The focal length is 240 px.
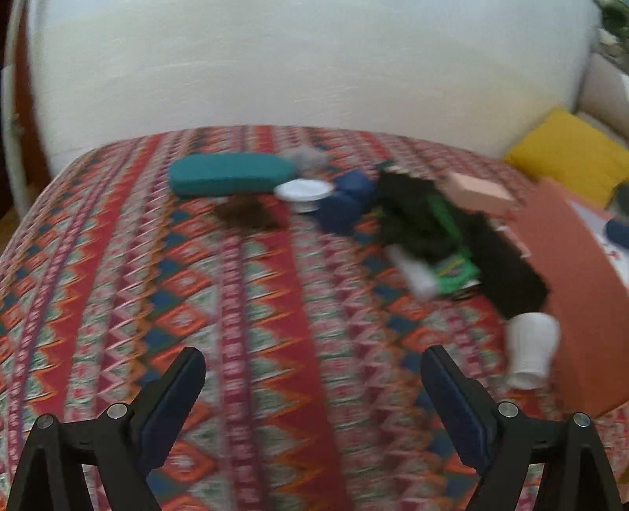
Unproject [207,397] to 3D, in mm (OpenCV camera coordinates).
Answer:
(-84, 108, 155)

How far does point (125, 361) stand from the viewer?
0.501 feet

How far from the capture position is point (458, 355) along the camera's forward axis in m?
0.206

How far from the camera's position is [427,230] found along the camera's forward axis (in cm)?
24.5

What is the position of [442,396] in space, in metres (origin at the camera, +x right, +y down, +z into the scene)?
(0.049, 0.055, 0.076)

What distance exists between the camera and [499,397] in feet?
0.558

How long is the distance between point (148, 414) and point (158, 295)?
18.2 centimetres

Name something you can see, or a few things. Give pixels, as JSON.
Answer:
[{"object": "green packet", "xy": [456, 271]}, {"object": "white cup", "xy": [531, 350]}, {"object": "orange box container", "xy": [570, 275]}, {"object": "white tube", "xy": [417, 273]}, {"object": "white lid", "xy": [304, 192]}, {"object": "pink box", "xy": [480, 193]}]

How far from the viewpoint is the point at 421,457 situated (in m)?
0.139

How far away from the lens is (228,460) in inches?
4.89

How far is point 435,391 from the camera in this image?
0.082 m

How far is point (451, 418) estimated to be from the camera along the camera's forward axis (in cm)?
6.4
